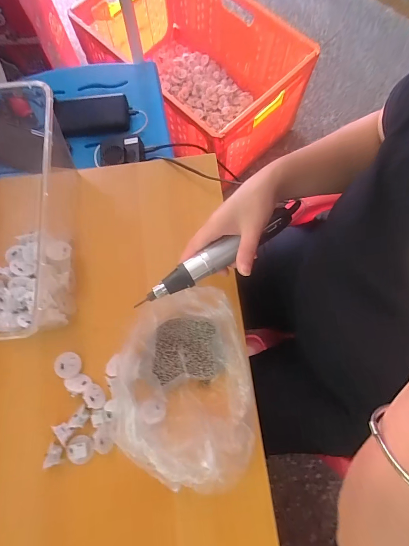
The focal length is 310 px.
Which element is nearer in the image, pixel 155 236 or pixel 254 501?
pixel 254 501

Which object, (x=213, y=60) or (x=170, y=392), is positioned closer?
(x=170, y=392)

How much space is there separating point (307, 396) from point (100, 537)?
35.4 cm

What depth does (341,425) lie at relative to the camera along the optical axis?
1.493 ft

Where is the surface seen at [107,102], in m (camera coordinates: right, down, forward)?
(-0.202, -0.355, 0.640)

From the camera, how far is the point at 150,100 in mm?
649

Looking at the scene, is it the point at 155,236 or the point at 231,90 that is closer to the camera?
the point at 155,236

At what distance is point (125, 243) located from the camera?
22.87 inches

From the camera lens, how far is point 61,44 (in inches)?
43.54

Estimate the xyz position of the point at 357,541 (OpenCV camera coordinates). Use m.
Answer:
(0.116, 0.203, 0.232)

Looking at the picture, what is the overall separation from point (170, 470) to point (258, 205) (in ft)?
0.998

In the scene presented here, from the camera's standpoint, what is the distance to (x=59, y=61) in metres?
1.109

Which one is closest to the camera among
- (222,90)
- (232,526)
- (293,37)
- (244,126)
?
(232,526)

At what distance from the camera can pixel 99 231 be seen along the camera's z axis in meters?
0.562

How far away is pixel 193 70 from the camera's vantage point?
1235mm

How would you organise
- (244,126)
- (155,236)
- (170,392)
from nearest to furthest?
(170,392), (155,236), (244,126)

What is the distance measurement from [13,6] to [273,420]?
47.06 inches

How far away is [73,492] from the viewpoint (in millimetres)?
462

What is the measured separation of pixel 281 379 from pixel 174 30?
5.059 feet

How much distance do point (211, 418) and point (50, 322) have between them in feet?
0.788

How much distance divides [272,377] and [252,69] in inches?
49.84

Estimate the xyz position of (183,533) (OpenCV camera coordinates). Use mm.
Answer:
(-29, 364, 429)

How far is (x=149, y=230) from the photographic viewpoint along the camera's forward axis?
576 millimetres
